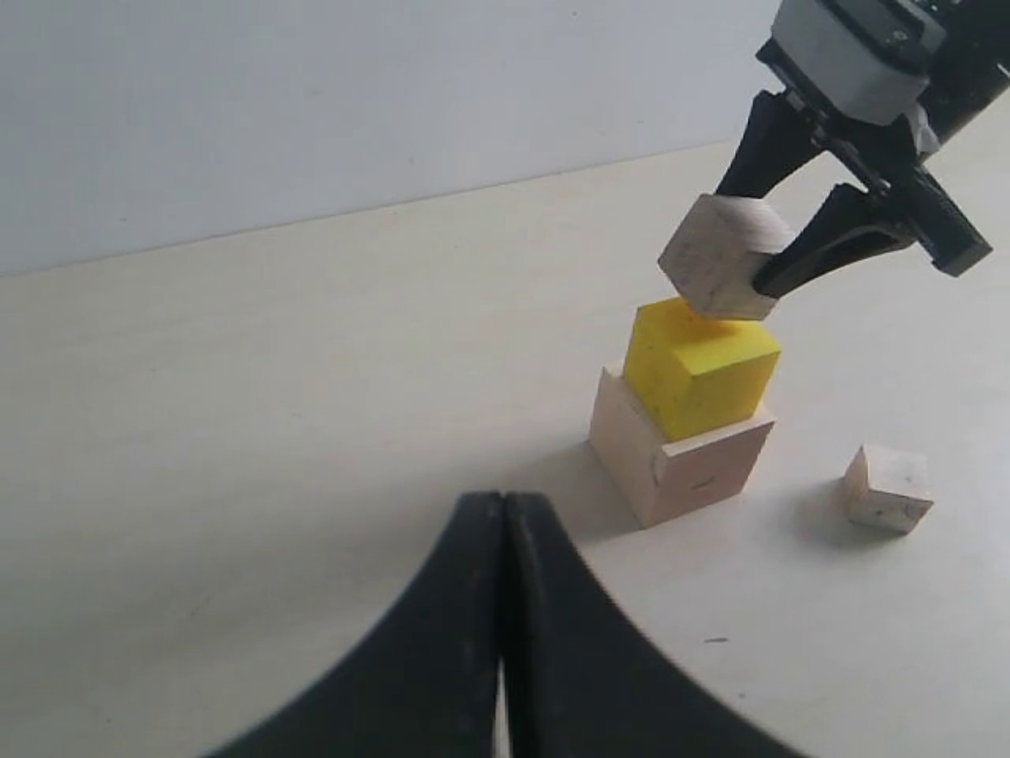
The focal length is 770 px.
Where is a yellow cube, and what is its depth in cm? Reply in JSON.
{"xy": [699, 371], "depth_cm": 42.2}
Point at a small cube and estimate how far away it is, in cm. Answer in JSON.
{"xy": [886, 480], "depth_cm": 50.2}
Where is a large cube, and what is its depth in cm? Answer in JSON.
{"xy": [668, 480], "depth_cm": 47.6}
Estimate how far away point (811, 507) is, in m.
0.53
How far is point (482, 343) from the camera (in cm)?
62.3
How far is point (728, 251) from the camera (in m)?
0.38
